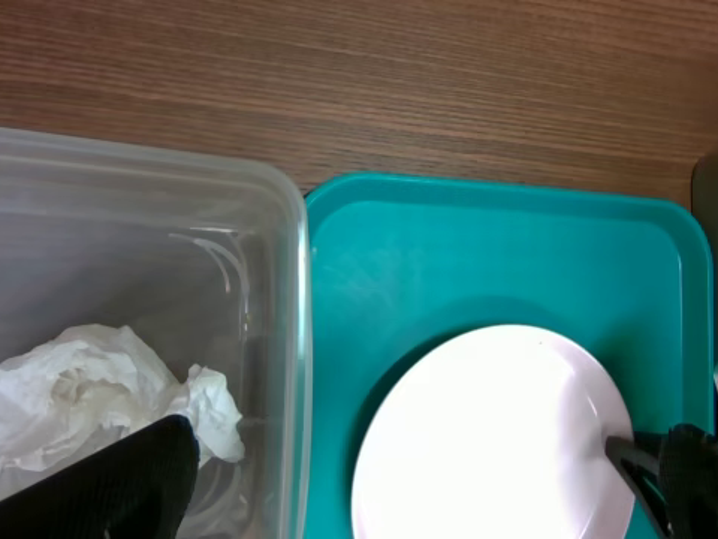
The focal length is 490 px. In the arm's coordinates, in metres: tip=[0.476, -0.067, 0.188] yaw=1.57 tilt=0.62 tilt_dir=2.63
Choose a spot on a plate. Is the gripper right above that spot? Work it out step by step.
Plate: pixel (483, 464)
Spot straight below the gripper: (314, 353)
Error right in the image: about 0.105 m
Error up in the image: about -0.070 m
Image right, in the arm's axes = (cos(yaw), sin(yaw)) = (cos(1.57), sin(1.57)) = (0.001, 1.000)
Image up, in the arm's axes = (-sin(yaw), cos(yaw)) = (-1.000, 0.001)
Move = error right * image right + error up * image up = 0.105 * (0.001, 1.000) + (-0.070) * (-1.000, 0.001) = (0.070, 0.105) m
Target = tip + move = (0.476, -0.067) + (0.070, 0.105) = (0.546, 0.038) m
Distance to move = sqrt(0.070^2 + 0.105^2) = 0.126 m
Lined up (within 0.02 m)? 0.126 >= 0.02, so no
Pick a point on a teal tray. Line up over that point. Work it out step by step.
Teal tray: pixel (450, 256)
Spot straight below the gripper: (314, 353)
Error right in the image: about 0.082 m
Error up in the image: about 0.059 m
Image right, in the arm's axes = (cos(yaw), sin(yaw)) = (cos(1.57), sin(1.57)) = (0.001, 1.000)
Image up, in the arm's axes = (-sin(yaw), cos(yaw)) = (-1.000, 0.001)
Move = error right * image right + error up * image up = 0.082 * (0.001, 1.000) + 0.059 * (-1.000, 0.001) = (-0.059, 0.082) m
Target = tip + move = (0.476, -0.067) + (-0.059, 0.082) = (0.417, 0.015) m
Distance to move = sqrt((-0.059)^2 + 0.082^2) = 0.101 m
Lined up to begin with (within 0.02 m)? 0.101 >= 0.02, so no
